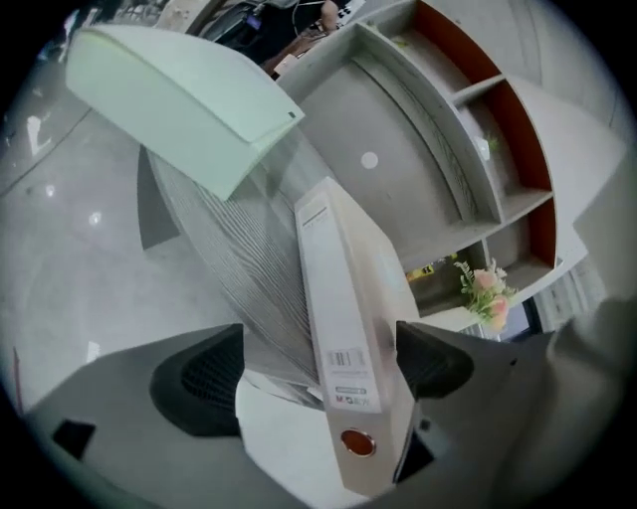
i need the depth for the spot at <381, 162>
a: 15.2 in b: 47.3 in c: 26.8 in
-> a
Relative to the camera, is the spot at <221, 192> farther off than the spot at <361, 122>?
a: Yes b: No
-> b
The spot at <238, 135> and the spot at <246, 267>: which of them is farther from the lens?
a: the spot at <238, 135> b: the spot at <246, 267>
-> b
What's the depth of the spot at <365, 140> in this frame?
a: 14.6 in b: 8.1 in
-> a
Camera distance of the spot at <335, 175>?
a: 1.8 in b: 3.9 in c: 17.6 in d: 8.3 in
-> c
